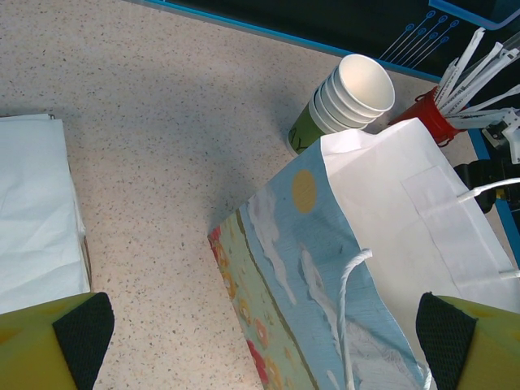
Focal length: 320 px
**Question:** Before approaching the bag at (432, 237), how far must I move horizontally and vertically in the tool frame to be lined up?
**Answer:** You'd move 15.0 cm to the right and 8.9 cm down.

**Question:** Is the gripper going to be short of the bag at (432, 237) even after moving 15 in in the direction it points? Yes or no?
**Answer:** no

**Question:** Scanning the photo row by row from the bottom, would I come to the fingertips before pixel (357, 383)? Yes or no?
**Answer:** No.

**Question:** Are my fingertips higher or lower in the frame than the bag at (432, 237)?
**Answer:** In the frame, the fingertips appear lower than the bag at (432, 237).

